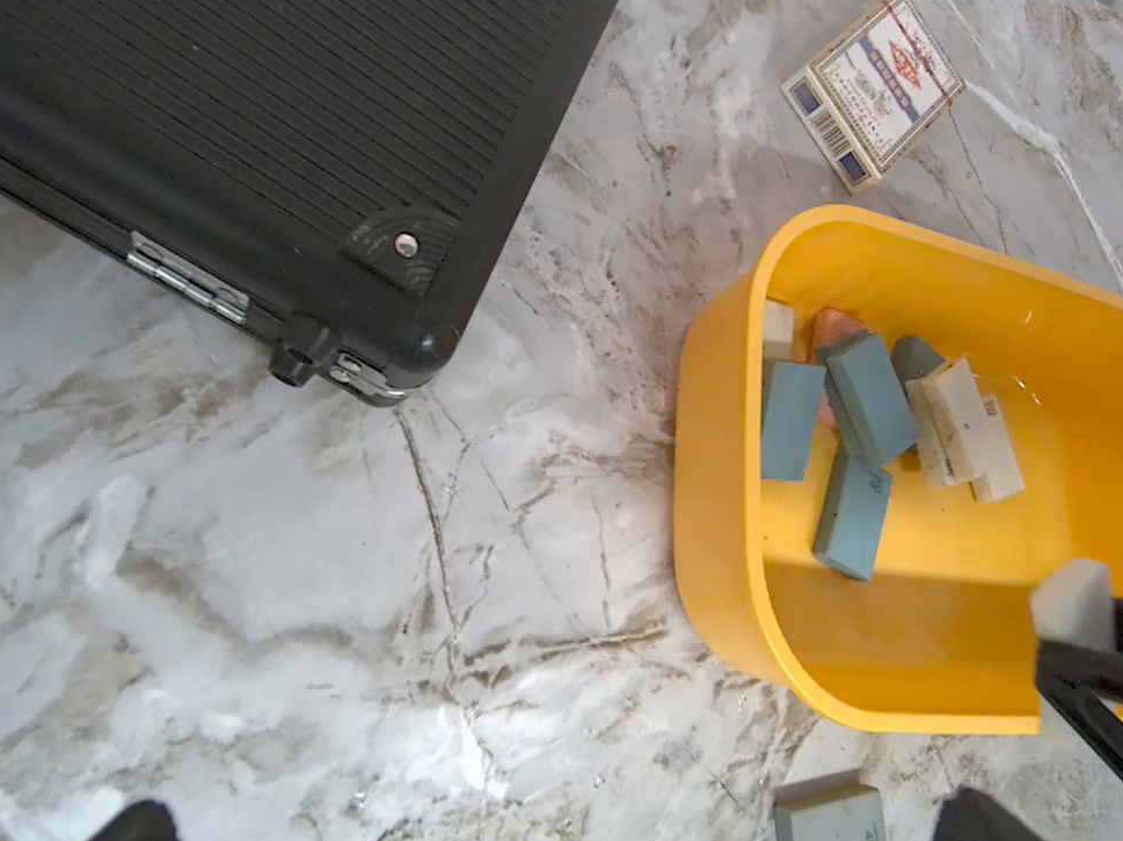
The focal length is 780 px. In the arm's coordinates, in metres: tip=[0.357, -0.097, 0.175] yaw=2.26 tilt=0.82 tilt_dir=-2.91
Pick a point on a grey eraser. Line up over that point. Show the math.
Grey eraser: at (830, 835)
Spot straight below the gripper: (336, 698)
Error right in the image ≈ 0.180 m
Error up in the image ≈ -0.054 m
Image right, in the arm's axes = (cos(yaw), sin(yaw)) = (cos(2.26), sin(2.26)) = (-0.636, 0.772)
Image up, in the arm's axes = (-sin(yaw), cos(yaw)) = (-0.772, -0.636)
Move = error right · image right + error up · image up = 0.180 · (-0.636, 0.772) + (-0.054) · (-0.772, -0.636) = (-0.073, 0.173) m
Target = tip + move = (0.357, -0.097) + (-0.073, 0.173) = (0.284, 0.076) m
Distance to move = √((-0.073)² + 0.173²) = 0.188 m
Lined up to begin with (within 0.02 m)? 0.188 ≥ 0.02, so no
